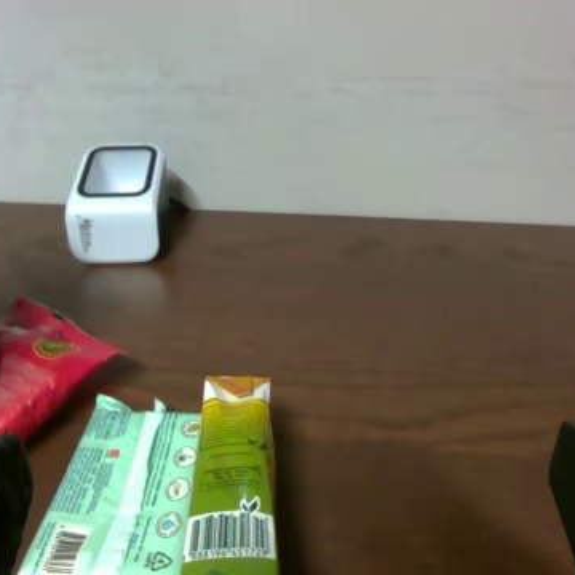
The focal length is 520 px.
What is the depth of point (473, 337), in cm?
40.6
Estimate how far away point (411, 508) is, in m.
0.277
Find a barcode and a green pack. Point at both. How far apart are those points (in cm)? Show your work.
Barcode: at (233, 534), depth ≈ 20.2 cm
Green pack: at (111, 532), depth ≈ 24.2 cm
Gap across the image ≈ 6.4 cm
Depth gap = 24.2 - 20.2 = 4.0 cm
Distance = sqrt(gap across the image^2 + depth gap^2) = sqrt(6.4^2 + 4.0^2) = 7.5 cm
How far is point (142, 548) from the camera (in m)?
0.236
